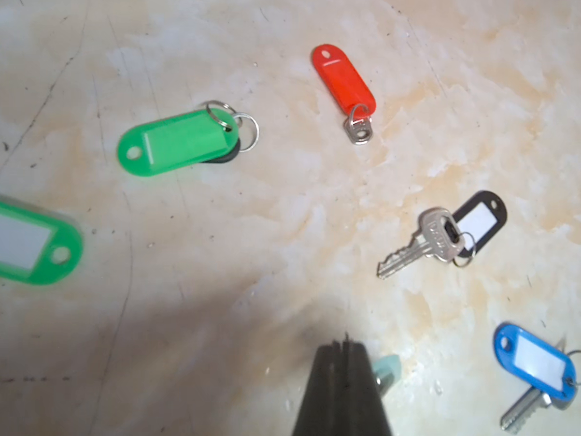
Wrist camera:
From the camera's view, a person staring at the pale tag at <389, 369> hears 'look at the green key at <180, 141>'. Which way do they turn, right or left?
left
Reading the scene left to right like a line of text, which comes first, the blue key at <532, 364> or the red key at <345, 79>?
the red key
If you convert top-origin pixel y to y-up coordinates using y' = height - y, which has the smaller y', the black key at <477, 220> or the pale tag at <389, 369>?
the pale tag
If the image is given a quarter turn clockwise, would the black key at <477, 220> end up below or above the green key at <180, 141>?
below
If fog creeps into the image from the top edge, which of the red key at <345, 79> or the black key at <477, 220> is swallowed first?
the red key
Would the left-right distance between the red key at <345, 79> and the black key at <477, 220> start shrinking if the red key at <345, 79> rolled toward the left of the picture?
no
